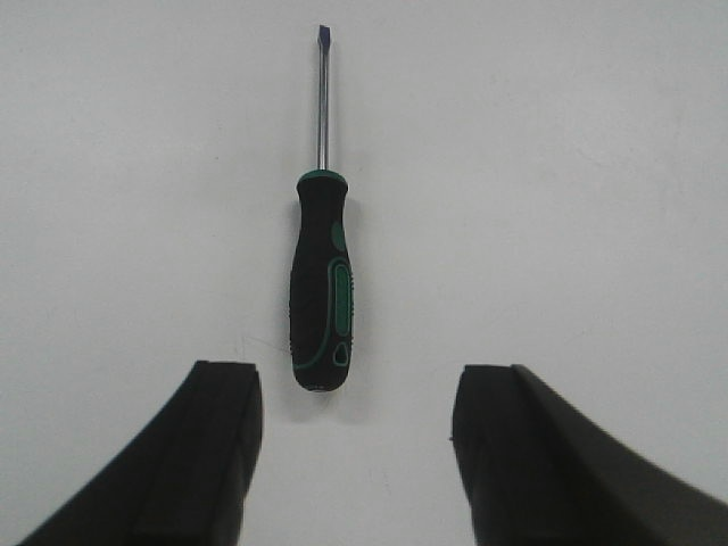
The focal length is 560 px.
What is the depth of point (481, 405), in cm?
10.0
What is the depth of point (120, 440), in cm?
27.1
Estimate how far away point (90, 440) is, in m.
0.270
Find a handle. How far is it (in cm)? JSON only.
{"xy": [322, 302], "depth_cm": 26.0}
